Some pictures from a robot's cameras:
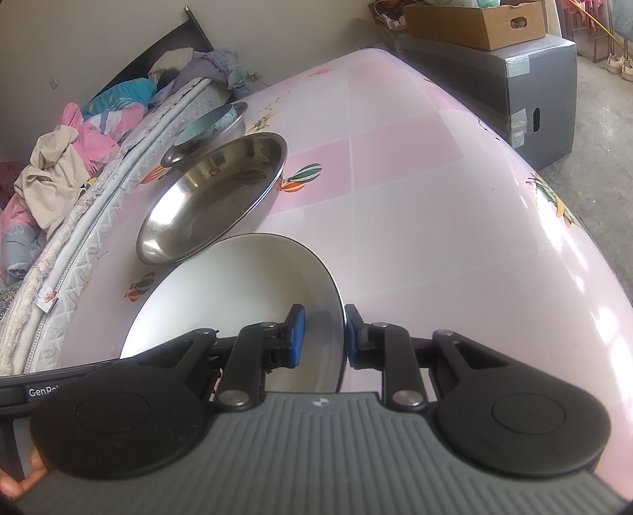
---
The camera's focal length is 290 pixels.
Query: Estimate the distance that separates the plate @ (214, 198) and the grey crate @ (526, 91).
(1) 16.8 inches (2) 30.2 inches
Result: (2)
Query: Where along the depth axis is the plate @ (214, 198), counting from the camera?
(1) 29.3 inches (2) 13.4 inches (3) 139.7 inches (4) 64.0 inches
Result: (2)
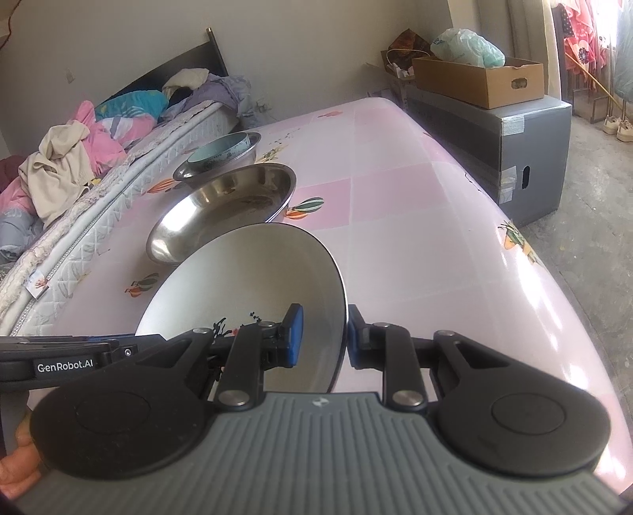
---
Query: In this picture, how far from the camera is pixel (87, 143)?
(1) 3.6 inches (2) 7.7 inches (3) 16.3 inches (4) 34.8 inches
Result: (4)
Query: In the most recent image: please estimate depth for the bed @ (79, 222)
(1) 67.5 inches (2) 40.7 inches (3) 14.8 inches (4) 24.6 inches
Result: (4)
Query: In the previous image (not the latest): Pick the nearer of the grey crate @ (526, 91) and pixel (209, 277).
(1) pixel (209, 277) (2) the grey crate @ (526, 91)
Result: (1)
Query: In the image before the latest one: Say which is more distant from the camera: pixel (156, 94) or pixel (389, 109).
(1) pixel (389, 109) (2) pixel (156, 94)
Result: (2)
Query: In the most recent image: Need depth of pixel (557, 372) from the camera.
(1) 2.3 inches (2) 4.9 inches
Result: (2)
